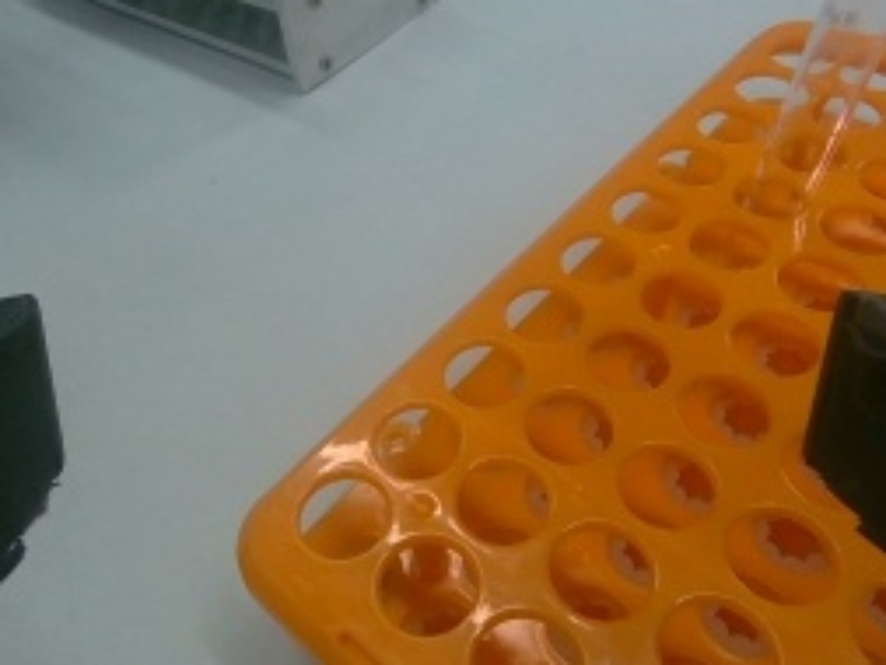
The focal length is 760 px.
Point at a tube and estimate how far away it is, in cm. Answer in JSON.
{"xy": [807, 145], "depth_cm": 18.8}
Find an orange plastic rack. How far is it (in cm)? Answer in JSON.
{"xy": [562, 554], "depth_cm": 14.2}
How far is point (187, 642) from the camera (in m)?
0.190
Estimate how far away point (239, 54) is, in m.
0.372
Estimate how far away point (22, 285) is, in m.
0.290
